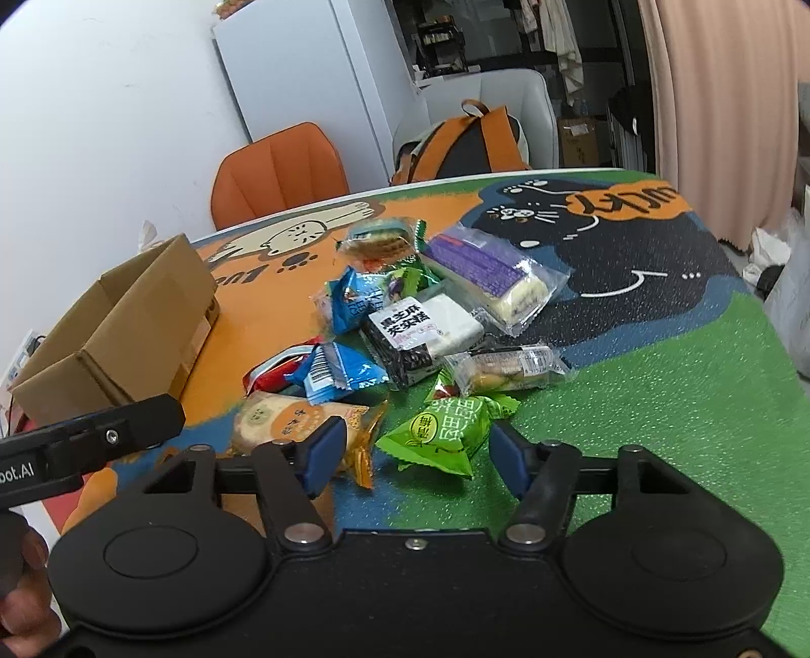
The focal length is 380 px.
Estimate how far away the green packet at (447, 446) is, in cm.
17.0
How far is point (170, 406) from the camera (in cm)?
12.9
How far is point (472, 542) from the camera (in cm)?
5.6
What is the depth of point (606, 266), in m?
0.267
